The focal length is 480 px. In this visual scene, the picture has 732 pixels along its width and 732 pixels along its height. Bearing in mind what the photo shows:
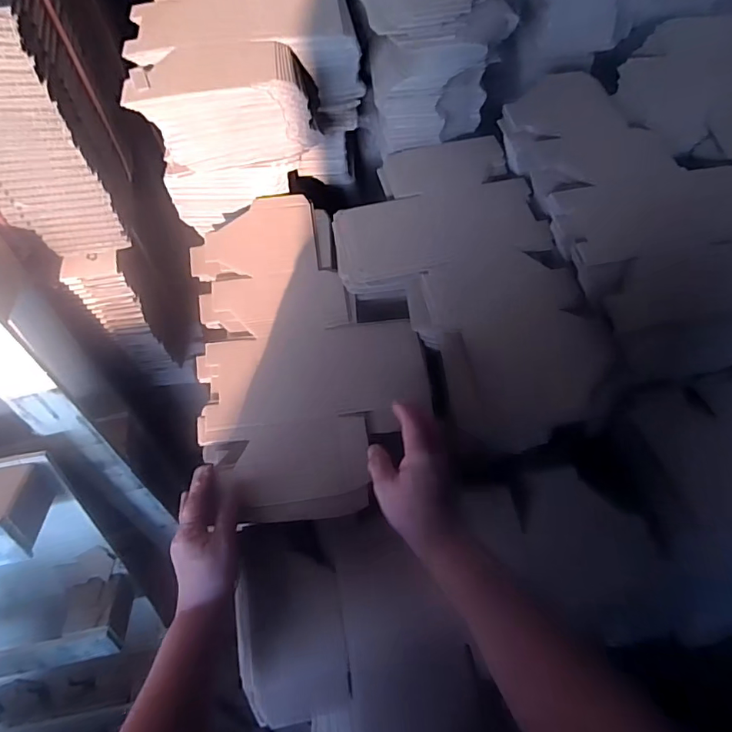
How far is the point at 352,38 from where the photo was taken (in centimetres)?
59.4

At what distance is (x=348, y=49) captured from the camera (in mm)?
603

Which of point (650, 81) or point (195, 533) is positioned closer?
point (195, 533)

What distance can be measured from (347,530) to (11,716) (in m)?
1.188

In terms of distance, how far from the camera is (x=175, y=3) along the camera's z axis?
2.048 ft

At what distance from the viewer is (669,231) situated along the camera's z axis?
1.825 feet

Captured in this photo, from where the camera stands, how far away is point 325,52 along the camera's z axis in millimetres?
598

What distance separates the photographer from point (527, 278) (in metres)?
0.591

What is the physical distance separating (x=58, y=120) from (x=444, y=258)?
1.541ft

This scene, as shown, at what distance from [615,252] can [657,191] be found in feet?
0.320

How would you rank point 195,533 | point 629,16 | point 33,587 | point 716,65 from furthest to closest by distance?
1. point 33,587
2. point 629,16
3. point 716,65
4. point 195,533

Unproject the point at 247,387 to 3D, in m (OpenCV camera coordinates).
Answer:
(-0.139, 0.025, 0.562)

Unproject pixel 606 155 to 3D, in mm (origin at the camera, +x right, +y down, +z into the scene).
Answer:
(314, -275, 623)

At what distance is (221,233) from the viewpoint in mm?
658

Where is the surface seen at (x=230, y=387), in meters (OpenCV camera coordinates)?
(-0.159, 0.025, 0.559)

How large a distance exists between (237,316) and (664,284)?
51.8 cm

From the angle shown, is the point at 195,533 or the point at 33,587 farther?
the point at 33,587

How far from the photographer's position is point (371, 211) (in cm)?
64.3

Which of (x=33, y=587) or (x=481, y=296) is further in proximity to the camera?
(x=33, y=587)

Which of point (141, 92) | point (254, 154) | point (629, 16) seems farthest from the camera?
point (629, 16)

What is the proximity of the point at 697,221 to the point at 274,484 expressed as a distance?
57.0cm

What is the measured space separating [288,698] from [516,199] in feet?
2.115

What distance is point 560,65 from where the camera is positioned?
0.771 metres
